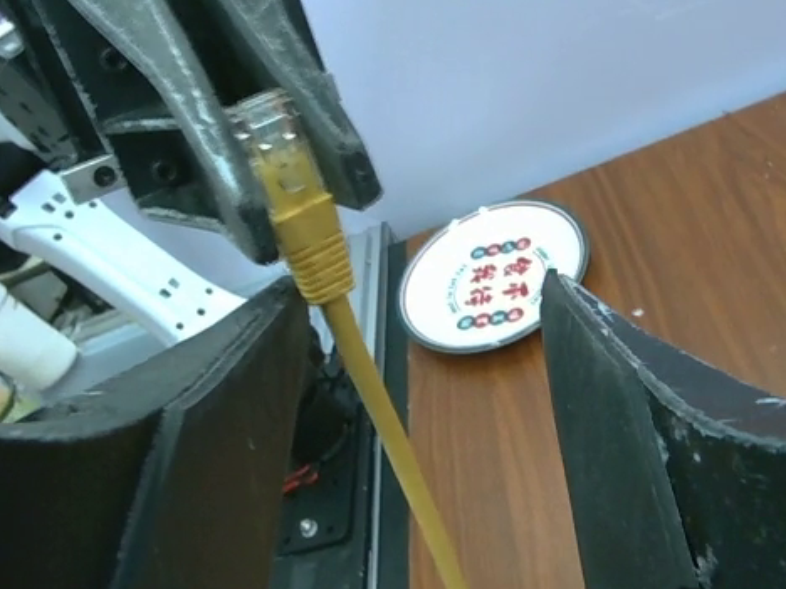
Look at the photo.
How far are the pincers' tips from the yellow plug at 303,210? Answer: about 4.3 cm
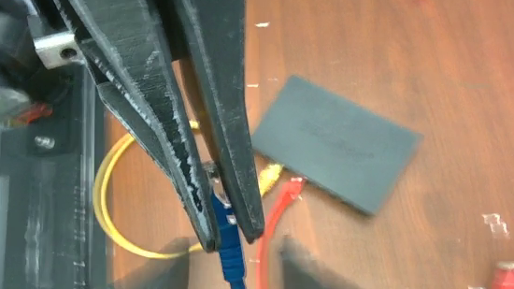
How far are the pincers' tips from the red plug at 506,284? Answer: about 32.9 cm
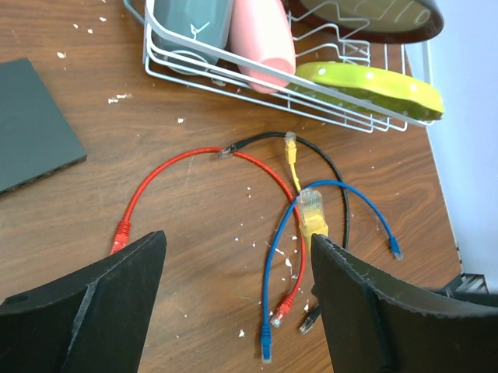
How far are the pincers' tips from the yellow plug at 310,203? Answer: about 4.0 cm
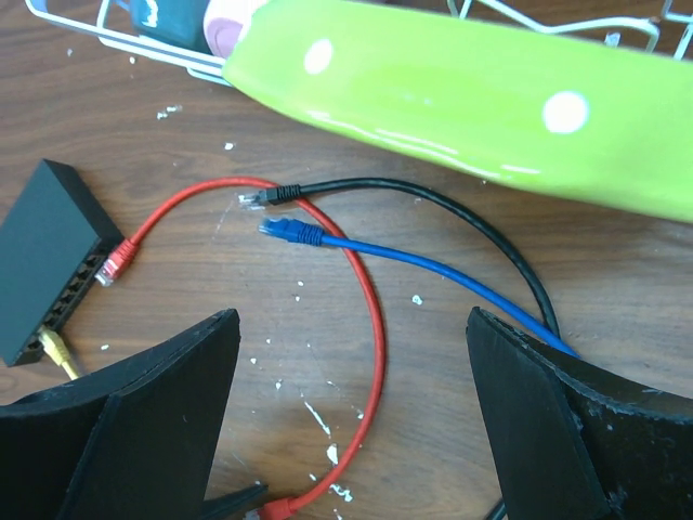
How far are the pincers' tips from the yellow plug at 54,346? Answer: about 33.9 cm
